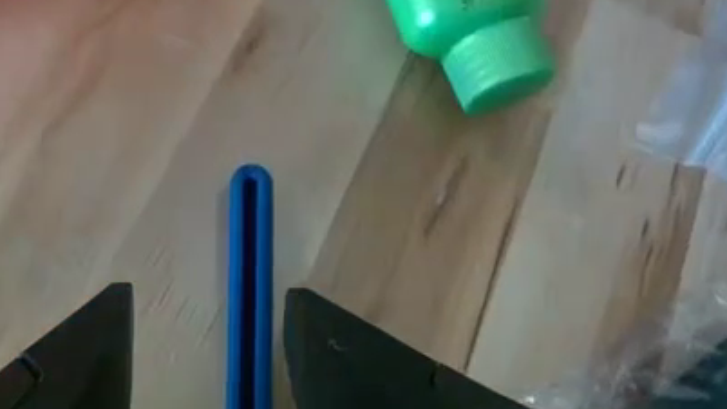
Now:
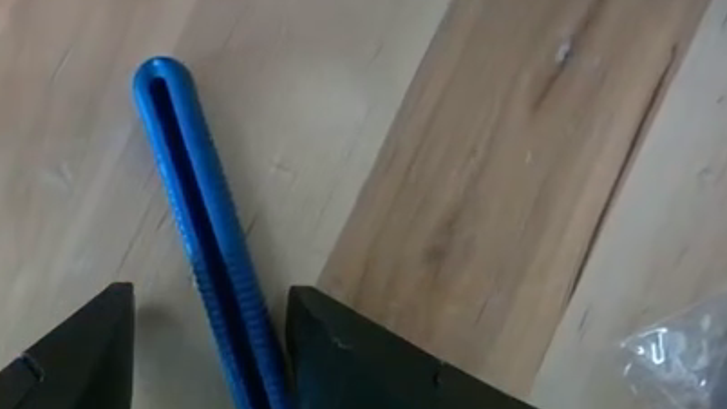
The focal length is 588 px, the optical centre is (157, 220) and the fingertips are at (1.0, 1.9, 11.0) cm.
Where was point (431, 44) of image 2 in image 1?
[350, 184]
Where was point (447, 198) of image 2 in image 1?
[367, 297]
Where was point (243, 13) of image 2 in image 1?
[215, 154]
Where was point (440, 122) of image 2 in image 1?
[359, 239]
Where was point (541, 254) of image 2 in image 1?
[439, 341]
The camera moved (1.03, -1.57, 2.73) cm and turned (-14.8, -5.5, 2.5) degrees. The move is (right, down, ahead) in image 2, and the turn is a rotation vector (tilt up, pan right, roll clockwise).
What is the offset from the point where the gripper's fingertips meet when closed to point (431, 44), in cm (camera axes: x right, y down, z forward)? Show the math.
Same point in image 1: (350, 184)
Lens distortion: small
With the camera's turn undone = (350, 184) rotated by (14.8, 5.5, -2.5) degrees = (422, 10)
Parallax in y = 10 - 44 = -34 px
Pixels from centre = 10 - 220 = -210 px
Depth = (focal length * move down - pixels from centre * move ahead) / parallax = (588 * (-1.57) - (-210) * 2.73) / (-34) = (-923.16 - (-573.3)) / (-34) = -349.86 / (-34) = 10.3 cm
Right of the camera = (x - centre x) * depth / focal length = (431 - 157) * 10.3 / 588 = 4.8 cm
Down from the camera = (y - centre y) * depth / focal length = (44 - 220) * 10.3 / 588 = -3.1 cm
From the fingertips = (right, down, depth) - fingertips = (4.8, -3.1, 10.3) - (1.0, 1.9, 11.0) = (3.8, -5.0, -0.7) cm
Between the fingers? no
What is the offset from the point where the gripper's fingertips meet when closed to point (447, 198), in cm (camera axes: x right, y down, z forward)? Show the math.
Same point in image 1: (367, 297)
Lens distortion: small
With the camera's turn undone = (367, 297) rotated by (14.8, 5.5, -2.5) degrees = (434, 133)
Parallax in y = 133 - 198 = -65 px
Pixels from centre = 133 - 220 = -87 px
Depth = (focal length * move down - pixels from centre * move ahead) / parallax = (588 * (-1.57) - (-87) * 2.73) / (-65) = (-923.16 - (-237.51)) / (-65) = -685.65 / (-65) = 10.5 cm
Right of the camera = (x - centre x) * depth / focal length = (447 - 157) * 10.5 / 588 = 5.2 cm
Down from the camera = (y - centre y) * depth / focal length = (198 - 220) * 10.5 / 588 = -0.4 cm
From the fingertips = (right, down, depth) - fingertips = (5.2, -0.4, 10.5) - (1.0, 1.9, 11.0) = (4.2, -2.3, -0.5) cm
Between the fingers? no
